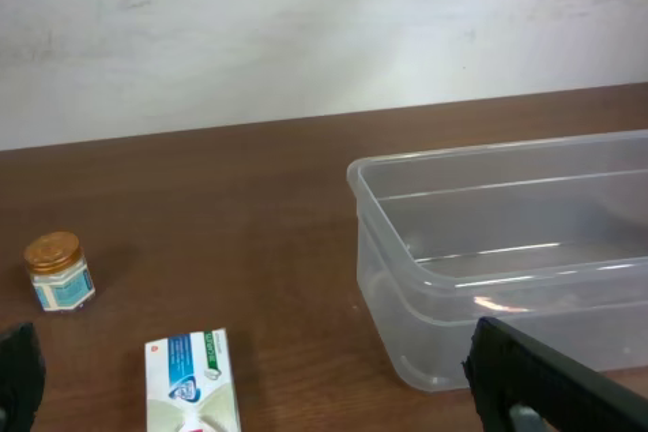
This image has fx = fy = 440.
Comparing the container @ column 511, row 229 with the box @ column 191, row 383, the object closer to the gripper's fingertips is the box.
Moving the box @ column 191, row 383 over to the jar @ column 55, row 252 requires a horizontal shift in the frame to the left.
